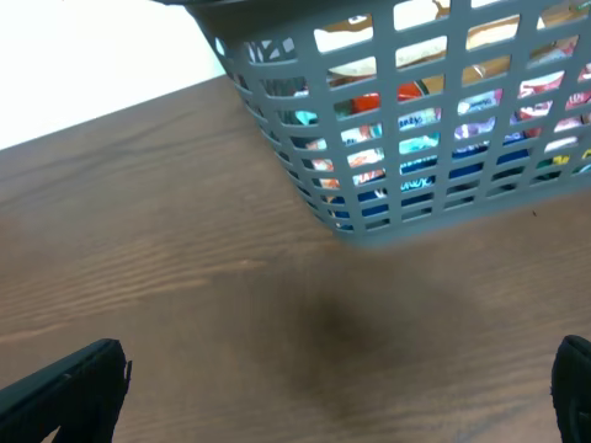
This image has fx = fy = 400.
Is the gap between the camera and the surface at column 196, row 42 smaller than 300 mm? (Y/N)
N
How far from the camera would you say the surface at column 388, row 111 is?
225 mm
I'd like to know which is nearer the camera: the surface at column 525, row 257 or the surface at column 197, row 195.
The surface at column 525, row 257
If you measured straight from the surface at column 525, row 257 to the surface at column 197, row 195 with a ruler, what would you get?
353 mm
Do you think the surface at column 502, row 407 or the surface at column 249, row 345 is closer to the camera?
The surface at column 502, row 407
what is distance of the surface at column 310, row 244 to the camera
402 mm
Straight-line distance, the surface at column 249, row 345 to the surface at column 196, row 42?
435 mm
